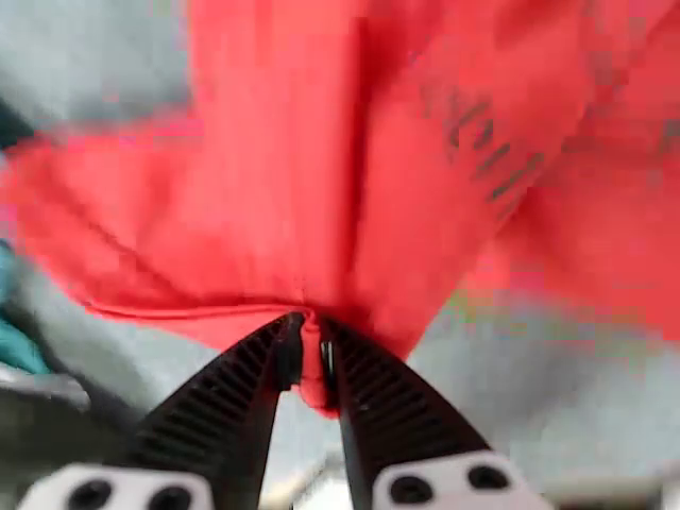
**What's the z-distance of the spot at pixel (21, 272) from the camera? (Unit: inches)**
7.2

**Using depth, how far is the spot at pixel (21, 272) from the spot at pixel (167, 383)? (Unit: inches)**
3.0

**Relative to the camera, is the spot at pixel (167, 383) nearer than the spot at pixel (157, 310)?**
no

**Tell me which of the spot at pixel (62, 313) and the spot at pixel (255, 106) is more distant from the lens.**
spot at pixel (62, 313)

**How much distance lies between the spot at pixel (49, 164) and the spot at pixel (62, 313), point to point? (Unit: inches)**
2.7

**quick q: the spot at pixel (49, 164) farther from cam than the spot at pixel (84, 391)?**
no

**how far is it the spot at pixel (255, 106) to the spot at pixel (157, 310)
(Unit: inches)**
3.2

